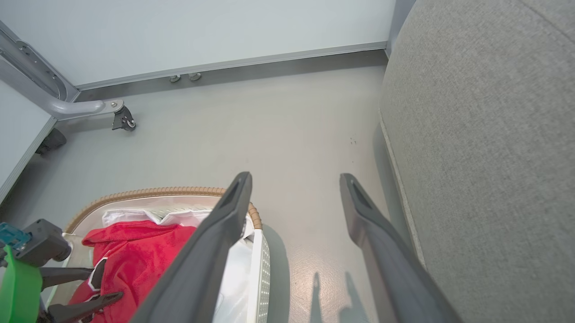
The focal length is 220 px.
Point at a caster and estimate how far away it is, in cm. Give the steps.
Location: (121, 119)
Opposite edges: (123, 129), (125, 106)
Apparent size = √((125 - 123)² + (129 - 106)²) = 23 px
Physical size ≈ 6.4 cm
Depth = focal length · physical size / apparent size = 220 · 6.4 / 23 = 61.2 cm
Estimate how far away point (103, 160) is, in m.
0.576
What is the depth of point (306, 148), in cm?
49.6
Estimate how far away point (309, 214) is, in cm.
41.5
